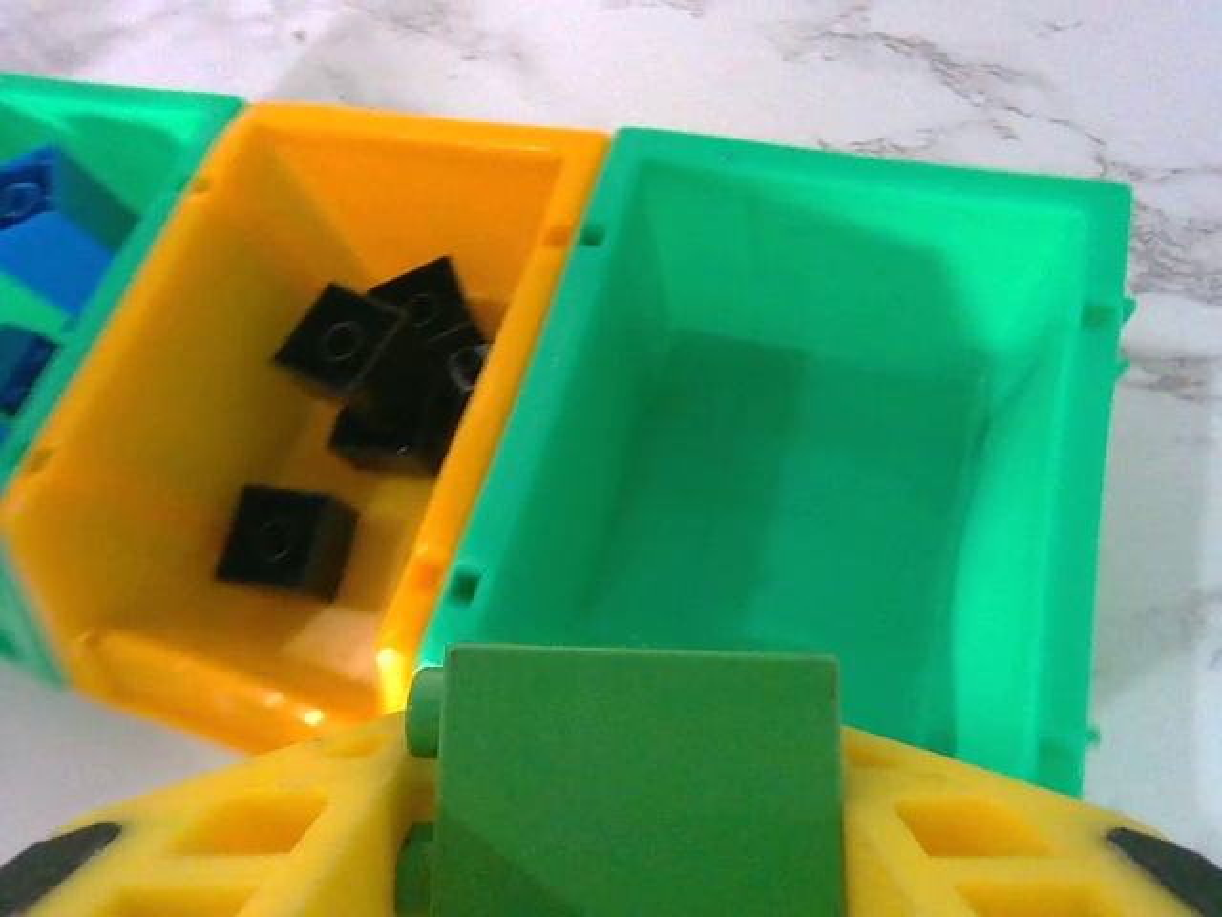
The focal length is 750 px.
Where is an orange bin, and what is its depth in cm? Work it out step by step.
Location: (176, 415)
Edges: (160, 718), (380, 113)
Size in the image = √((380 - 160)² + (718 - 113)²) = 644 px
Actual size ≈ 18.1 cm
Distance from the camera = focal length · actual size / size in the image = 750 · 18.1 / 644 = 21.1 cm
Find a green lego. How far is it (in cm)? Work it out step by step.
Location: (617, 782)
Edges: (440, 780), (839, 780)
Size in the image = 839 - 440 = 399 px
Actual size ≈ 3.6 cm
Distance from the camera = focal length · actual size / size in the image = 750 · 3.6 / 399 = 6.8 cm
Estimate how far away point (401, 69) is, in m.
0.337
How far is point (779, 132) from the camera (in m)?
0.284
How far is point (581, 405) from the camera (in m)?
0.182
